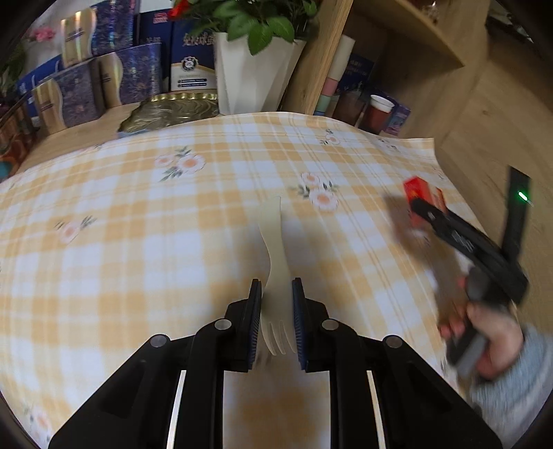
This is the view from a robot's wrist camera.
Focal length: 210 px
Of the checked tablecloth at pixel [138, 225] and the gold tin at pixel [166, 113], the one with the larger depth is the gold tin.
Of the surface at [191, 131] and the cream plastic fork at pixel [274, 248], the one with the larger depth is the surface at [191, 131].
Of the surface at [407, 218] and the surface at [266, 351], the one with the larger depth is the surface at [407, 218].
